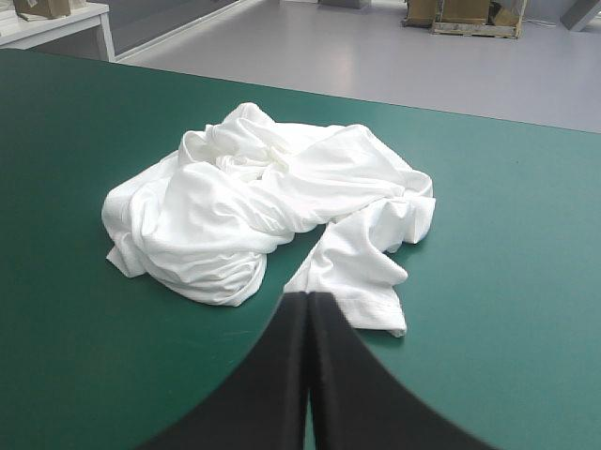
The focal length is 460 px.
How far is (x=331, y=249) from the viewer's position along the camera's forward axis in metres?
0.382

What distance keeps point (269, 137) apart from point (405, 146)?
0.707 feet

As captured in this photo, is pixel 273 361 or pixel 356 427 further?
pixel 273 361

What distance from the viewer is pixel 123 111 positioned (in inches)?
27.53

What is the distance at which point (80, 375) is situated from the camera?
320 mm

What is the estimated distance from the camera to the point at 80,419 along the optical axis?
0.294 meters

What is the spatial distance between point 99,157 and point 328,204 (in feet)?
0.985

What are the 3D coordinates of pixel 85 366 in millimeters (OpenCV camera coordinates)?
(-149, 114, 326)

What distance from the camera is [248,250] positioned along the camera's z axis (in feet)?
1.286

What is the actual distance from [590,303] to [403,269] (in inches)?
6.34

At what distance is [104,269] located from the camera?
40.8 cm

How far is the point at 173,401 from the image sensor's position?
306 mm

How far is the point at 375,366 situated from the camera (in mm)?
83

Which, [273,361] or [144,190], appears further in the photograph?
[144,190]

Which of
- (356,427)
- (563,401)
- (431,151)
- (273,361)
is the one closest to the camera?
(356,427)

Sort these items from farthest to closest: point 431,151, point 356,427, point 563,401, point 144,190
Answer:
point 431,151 → point 144,190 → point 563,401 → point 356,427

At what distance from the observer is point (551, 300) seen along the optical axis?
0.397 metres

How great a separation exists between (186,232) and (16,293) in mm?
144

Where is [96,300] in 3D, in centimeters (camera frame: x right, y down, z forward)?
(-16.4, 7.9, 37.8)

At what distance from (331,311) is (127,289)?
326 millimetres

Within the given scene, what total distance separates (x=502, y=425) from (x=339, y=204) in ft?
0.792

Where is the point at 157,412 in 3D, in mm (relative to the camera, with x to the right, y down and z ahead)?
(-91, 134, 300)

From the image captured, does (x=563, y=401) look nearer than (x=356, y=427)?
No
